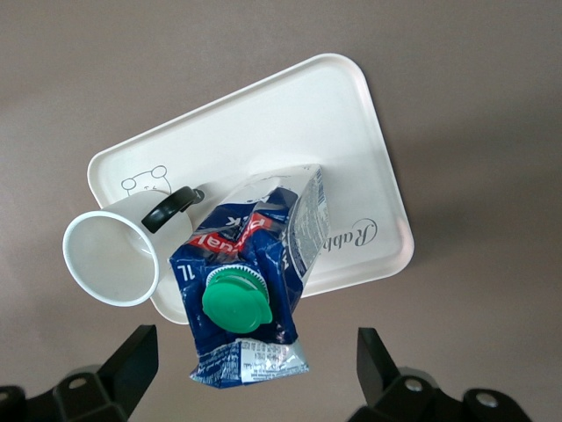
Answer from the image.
<question>How far are the pincers' tips from the tray at (309, 113)?</question>
<answer>21.7 centimetres.</answer>
<question>Is the cup at (118, 246) within a radius of 20 centimetres around the gripper fingertips? (Y/N)</question>
<answer>N.</answer>
